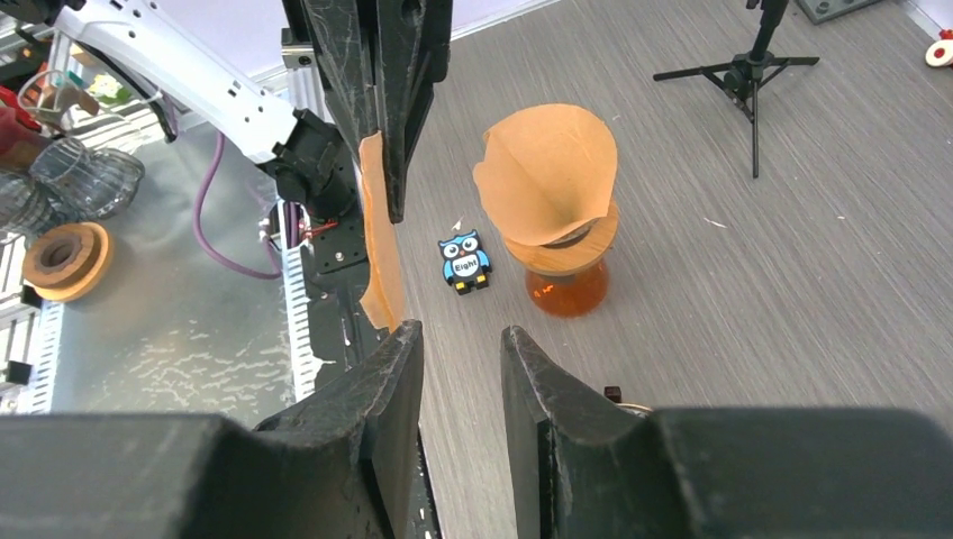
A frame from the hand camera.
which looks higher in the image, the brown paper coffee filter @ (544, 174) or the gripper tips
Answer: The brown paper coffee filter @ (544, 174)
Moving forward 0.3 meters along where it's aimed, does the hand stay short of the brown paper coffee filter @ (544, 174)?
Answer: No
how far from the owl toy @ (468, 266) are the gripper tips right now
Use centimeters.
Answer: 40.8 centimeters
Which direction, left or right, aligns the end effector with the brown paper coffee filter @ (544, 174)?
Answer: Right
